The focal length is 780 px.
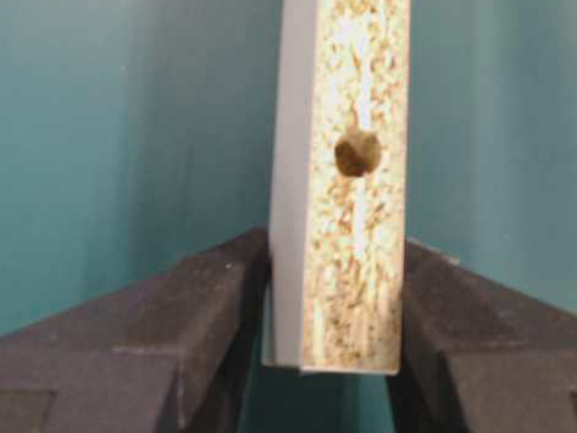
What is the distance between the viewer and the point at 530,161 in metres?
0.168

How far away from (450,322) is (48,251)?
98mm

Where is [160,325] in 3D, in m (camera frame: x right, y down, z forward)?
(-0.017, 0.014, 0.100)

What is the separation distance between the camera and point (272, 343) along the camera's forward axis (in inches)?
6.22

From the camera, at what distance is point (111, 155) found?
0.171m

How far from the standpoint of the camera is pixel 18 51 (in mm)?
176

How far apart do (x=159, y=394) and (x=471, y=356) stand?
3.6cm

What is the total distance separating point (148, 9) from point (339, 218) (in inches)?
3.37

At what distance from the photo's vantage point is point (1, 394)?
0.274 feet

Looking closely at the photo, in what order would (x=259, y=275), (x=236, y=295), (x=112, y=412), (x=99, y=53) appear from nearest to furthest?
(x=112, y=412) < (x=236, y=295) < (x=259, y=275) < (x=99, y=53)

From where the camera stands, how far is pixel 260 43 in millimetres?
175

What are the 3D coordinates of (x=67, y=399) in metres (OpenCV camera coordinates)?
(-0.024, 0.020, 0.083)

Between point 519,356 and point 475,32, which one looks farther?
point 475,32

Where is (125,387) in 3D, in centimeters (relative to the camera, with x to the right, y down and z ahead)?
(-1.8, 1.9, 8.5)

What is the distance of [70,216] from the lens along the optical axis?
16.9cm

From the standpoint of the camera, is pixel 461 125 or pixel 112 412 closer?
pixel 112 412

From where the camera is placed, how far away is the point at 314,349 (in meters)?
0.114

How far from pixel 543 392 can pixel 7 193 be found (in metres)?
0.127

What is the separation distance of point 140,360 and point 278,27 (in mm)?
105

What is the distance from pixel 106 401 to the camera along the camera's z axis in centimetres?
8.3

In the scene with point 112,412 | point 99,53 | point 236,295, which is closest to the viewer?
point 112,412

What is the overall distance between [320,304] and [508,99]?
0.081m

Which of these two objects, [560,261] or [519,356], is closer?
[519,356]
